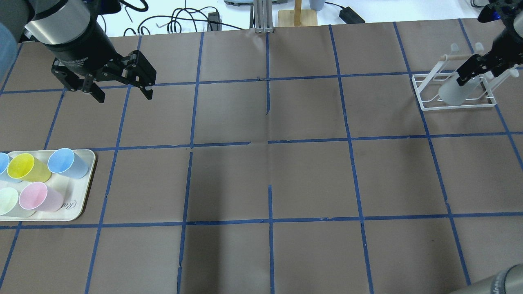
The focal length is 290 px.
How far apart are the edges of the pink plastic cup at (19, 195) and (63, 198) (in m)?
0.099
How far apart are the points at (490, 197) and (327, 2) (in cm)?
93.6
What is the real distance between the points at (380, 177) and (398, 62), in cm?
43.4
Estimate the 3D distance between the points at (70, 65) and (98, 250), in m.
0.570
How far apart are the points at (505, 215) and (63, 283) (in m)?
1.177
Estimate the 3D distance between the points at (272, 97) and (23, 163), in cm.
77.5
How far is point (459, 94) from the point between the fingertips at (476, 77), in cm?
7.7
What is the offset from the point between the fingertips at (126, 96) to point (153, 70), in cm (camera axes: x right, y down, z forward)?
7.0, -3.4, -5.1
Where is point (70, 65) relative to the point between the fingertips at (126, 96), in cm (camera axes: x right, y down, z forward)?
-1.5, -1.9, -13.6
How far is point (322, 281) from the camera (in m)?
0.716
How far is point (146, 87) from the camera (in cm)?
50.7
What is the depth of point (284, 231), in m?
0.771
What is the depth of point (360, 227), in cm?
76.7
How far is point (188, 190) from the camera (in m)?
0.835
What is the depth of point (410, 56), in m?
0.988
